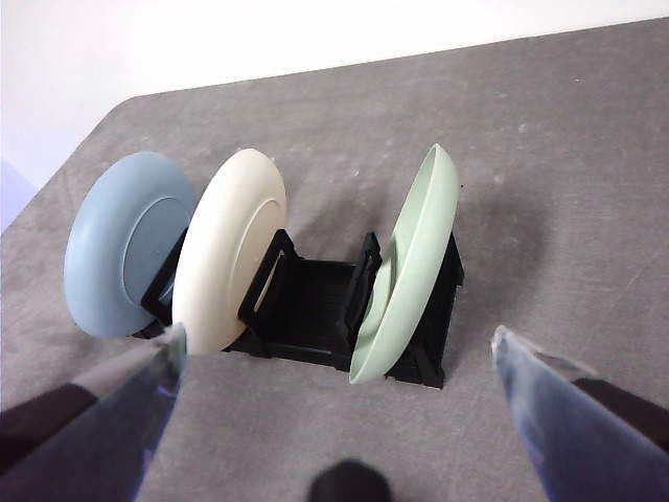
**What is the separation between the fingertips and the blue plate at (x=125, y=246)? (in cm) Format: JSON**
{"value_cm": 35.2}

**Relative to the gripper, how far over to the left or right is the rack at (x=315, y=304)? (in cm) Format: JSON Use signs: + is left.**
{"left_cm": 2.8}

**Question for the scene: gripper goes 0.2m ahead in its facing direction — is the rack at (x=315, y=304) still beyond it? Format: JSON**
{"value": true}

